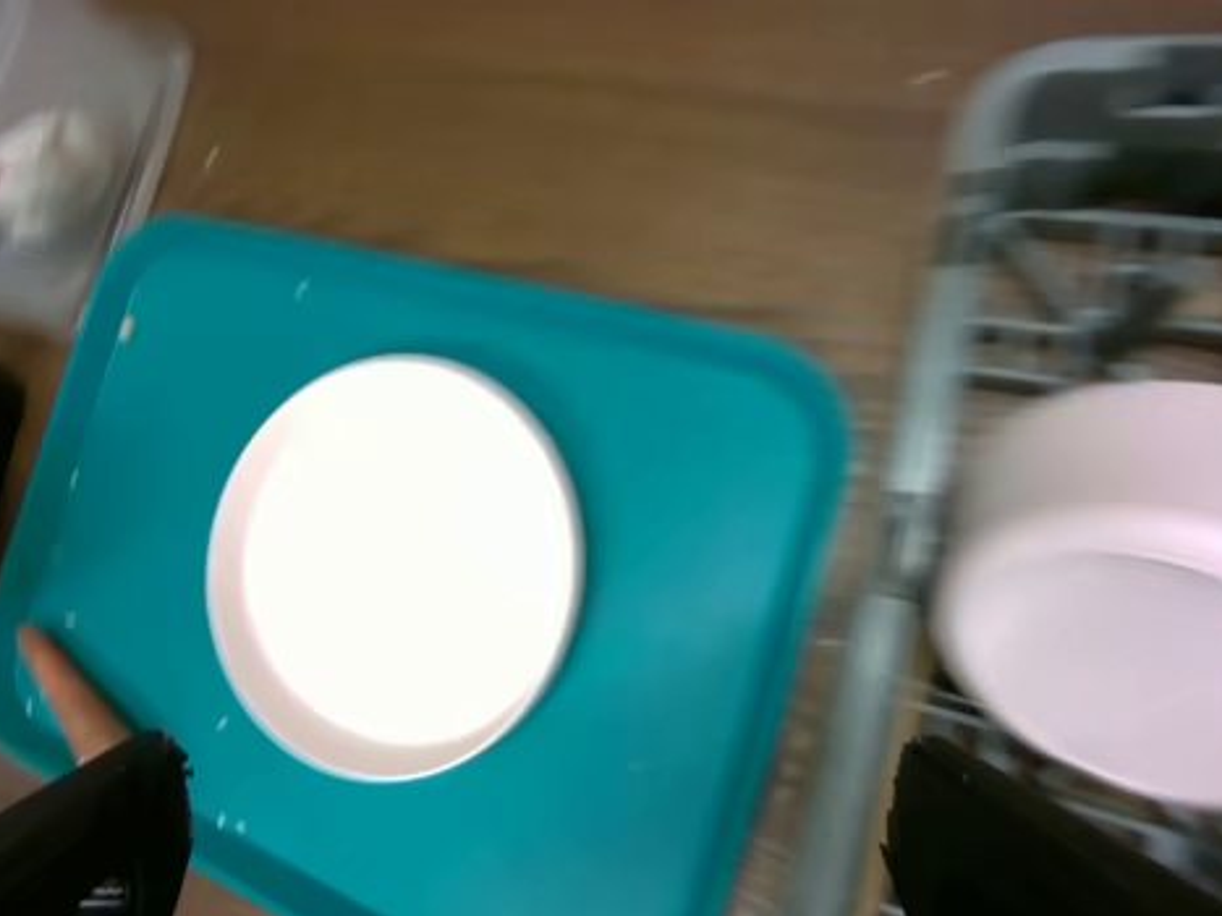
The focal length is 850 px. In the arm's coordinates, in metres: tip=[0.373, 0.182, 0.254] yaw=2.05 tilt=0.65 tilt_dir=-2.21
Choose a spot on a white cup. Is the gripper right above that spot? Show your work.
White cup: pixel (1157, 605)
Going straight down, the gripper lands at: (749, 648)
Offset right in the picture ≈ 0.105 m
Offset up in the picture ≈ 0.018 m
Picture right, in the arm's axes = (cos(yaw), sin(yaw)) = (cos(2.05), sin(2.05)) = (-0.461, 0.887)
Picture up, in the arm's axes = (-sin(yaw), cos(yaw)) = (-0.887, -0.461)
Move = offset right × picture right + offset up × picture up = 0.105 × (-0.461, 0.887) + 0.018 × (-0.887, -0.461) = (-0.064, 0.085) m
Goal = tip + move = (0.373, 0.182) + (-0.064, 0.085) = (0.309, 0.267) m
Length of the move = √((-0.064)² + 0.085²) = 0.106 m
Lined up (within 0.02 m)? 0.106 ≥ 0.02, so no
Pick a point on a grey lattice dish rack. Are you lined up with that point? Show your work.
Grey lattice dish rack: pixel (1157, 247)
Going straight down, the gripper lands at: (749, 648)
Offset right in the picture ≈ 0.148 m
Offset up in the picture ≈ 0.143 m
Picture right, in the arm's axes = (cos(yaw), sin(yaw)) = (cos(2.05), sin(2.05)) = (-0.461, 0.887)
Picture up, in the arm's axes = (-sin(yaw), cos(yaw)) = (-0.887, -0.461)
Move = offset right × picture right + offset up × picture up = 0.148 × (-0.461, 0.887) + 0.143 × (-0.887, -0.461) = (-0.195, 0.065) m
Goal = tip + move = (0.373, 0.182) + (-0.195, 0.065) = (0.178, 0.247) m
Length of the move = √((-0.195)² + 0.065²) = 0.206 m
Lined up (within 0.02 m)? 0.206 ≥ 0.02, so no
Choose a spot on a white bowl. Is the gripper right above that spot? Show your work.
White bowl: pixel (396, 553)
Going straight down, the gripper lands at: (749, 648)
Offset right in the picture ≈ -0.159 m
Offset up in the picture ≈ 0.040 m
Picture right, in the arm's axes = (cos(yaw), sin(yaw)) = (cos(2.05), sin(2.05)) = (-0.461, 0.887)
Picture up, in the arm's axes = (-sin(yaw), cos(yaw)) = (-0.887, -0.461)
Move = offset right × picture right + offset up × picture up = -0.159 × (-0.461, 0.887) + 0.040 × (-0.887, -0.461) = (0.038, -0.159) m
Goal = tip + move = (0.373, 0.182) + (0.038, -0.159) = (0.411, 0.023) m
Length of the move = √(0.038² + (-0.159)²) = 0.163 m
Lined up (within 0.02 m)? 0.163 ≥ 0.02, so no
